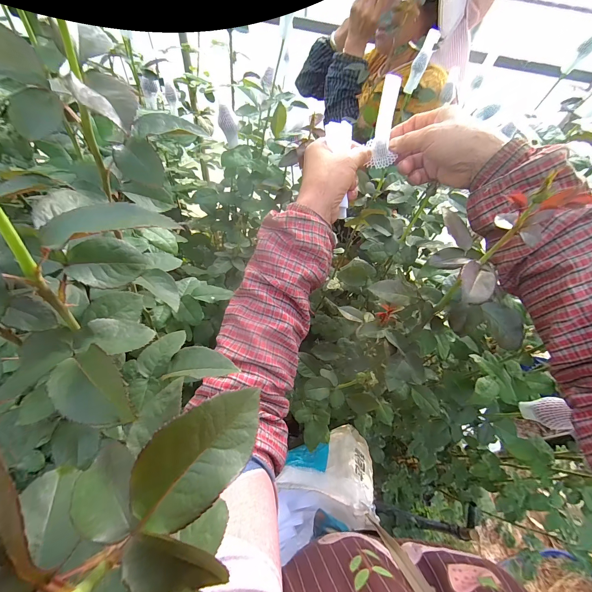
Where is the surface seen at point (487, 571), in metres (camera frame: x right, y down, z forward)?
(0.162, 0.234, 0.234)

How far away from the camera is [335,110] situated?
2.479 feet

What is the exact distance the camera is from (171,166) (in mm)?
660

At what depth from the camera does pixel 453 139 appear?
0.287 meters

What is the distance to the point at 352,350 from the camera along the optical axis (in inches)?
17.56

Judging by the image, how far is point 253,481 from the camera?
8.50 inches

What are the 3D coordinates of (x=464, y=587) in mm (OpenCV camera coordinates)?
(137, 237, 225)

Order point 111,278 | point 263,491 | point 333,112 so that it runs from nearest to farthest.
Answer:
point 111,278, point 263,491, point 333,112

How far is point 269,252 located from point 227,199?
383 mm

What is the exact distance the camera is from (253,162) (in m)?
0.552

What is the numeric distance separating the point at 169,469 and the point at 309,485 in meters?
0.424

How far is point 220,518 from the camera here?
0.145 meters

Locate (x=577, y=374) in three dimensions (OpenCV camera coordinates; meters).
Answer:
(0.258, 0.072, 0.253)

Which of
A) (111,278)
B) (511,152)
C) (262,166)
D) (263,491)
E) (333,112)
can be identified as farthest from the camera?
(333,112)

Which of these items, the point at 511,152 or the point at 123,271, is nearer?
the point at 123,271

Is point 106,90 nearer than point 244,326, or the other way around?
point 106,90

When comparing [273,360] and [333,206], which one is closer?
[273,360]

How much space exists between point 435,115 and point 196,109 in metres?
0.693

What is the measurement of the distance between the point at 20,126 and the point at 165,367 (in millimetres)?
163

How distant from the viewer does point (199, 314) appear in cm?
31.4

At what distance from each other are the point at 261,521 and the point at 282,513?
36.4 centimetres

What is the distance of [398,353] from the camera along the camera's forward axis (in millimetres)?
329

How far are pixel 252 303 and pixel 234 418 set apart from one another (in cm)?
18.8
